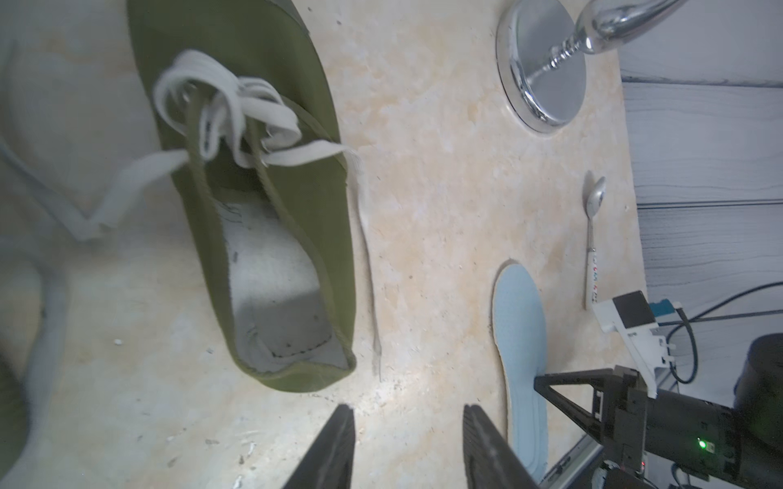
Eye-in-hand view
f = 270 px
- required lateral move for the shoe at pixel (313, 190): Left.
- in-hand camera vertical offset from the gripper's centerline to the shoe at pixel (313, 190): Up 1.9 inches.
- fingertip plane to the shoe at pixel (313, 190): 4.0 inches.
